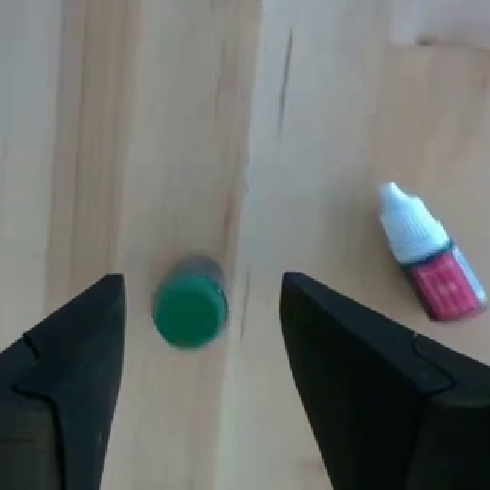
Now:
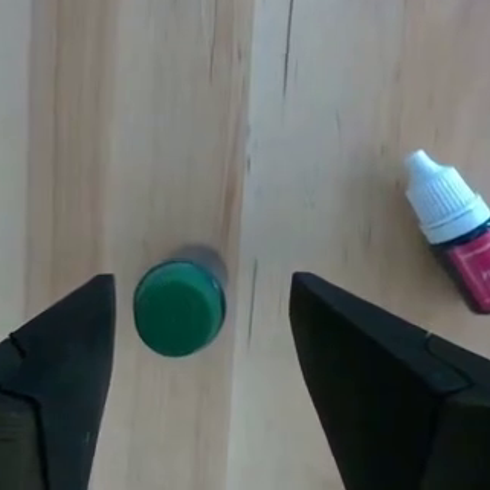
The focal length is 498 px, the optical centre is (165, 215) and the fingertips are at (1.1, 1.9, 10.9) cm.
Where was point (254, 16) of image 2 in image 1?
[256, 61]
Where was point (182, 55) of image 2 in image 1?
[192, 92]
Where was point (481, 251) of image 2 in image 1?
[439, 269]
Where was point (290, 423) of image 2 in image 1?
[277, 417]
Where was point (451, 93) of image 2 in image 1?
[420, 135]
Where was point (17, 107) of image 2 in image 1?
[44, 126]
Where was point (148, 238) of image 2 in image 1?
[157, 247]
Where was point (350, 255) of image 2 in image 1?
[331, 268]
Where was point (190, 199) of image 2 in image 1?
[194, 216]
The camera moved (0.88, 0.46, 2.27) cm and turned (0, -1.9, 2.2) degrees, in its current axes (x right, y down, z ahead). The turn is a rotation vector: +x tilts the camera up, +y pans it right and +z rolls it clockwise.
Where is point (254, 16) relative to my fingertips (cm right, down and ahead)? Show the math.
In image 1: (256, 61)
Lens distortion: small
Corrected for the turn = (256, 61) rotated by (0, 1.9, -2.2) degrees = (267, 56)
Disparity in y = 56 − 16 = 40 px
Pixels from centre = 56 − 215 = -159 px
Depth = (focal length × move down − pixels from centre × move ahead) / disparity = (498 × 0.46 − (-159) × 2.27) / 40 = (229.08 − (-360.93)) / 40 = 590.01 / 40 = 14.8 cm
Right of the camera = (x − centre x) × depth / focal length = (254 − 165) × 14.8 / 498 = 2.6 cm
Down from the camera = (y − centre y) × depth / focal length = (16 − 215) × 14.8 / 498 = -5.9 cm
From the fingertips = (right, down, depth) − fingertips = (2.6, -5.9, 14.8) − (1.1, 1.9, 10.9) = (1.5, -7.8, 3.9) cm
Is that point where the fingertips would close? no
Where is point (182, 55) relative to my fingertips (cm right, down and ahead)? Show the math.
In image 1: (192, 92)
Lens distortion: small
Corrected for the turn = (192, 92) rotated by (0, 1.9, -2.2) degrees = (204, 90)
Disparity in y = 90 − 55 = 35 px
Pixels from centre = 90 − 215 = -125 px
Depth = (focal length × move down − pixels from centre × move ahead) / disparity = (498 × 0.46 − (-125) × 2.27) / 35 = (229.08 − (-283.75)) / 35 = 512.83 / 35 = 14.7 cm
Right of the camera = (x − centre x) × depth / focal length = (182 − 165) × 14.7 / 498 = 0.5 cm
Down from the camera = (y − centre y) × depth / focal length = (55 − 215) × 14.7 / 498 = -4.7 cm
From the fingertips = (right, down, depth) − fingertips = (0.5, -4.7, 14.7) − (1.1, 1.9, 10.9) = (-0.6, -6.6, 3.8) cm
Is that point where the fingertips would close? no
